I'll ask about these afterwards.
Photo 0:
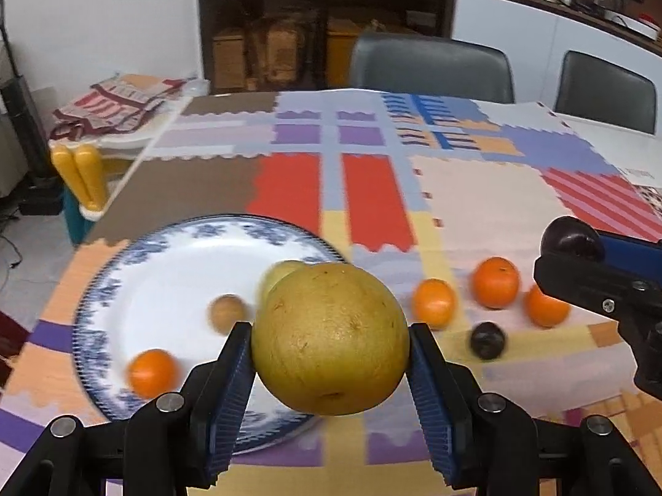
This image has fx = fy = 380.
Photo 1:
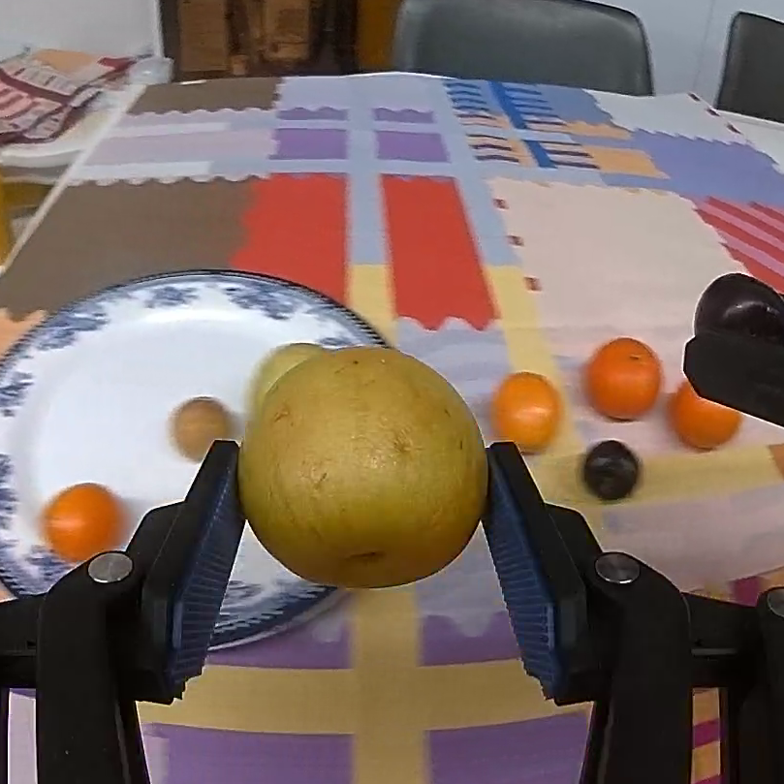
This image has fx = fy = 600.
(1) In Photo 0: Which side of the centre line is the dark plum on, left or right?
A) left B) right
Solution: B) right
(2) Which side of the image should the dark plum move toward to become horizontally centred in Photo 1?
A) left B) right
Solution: A) left
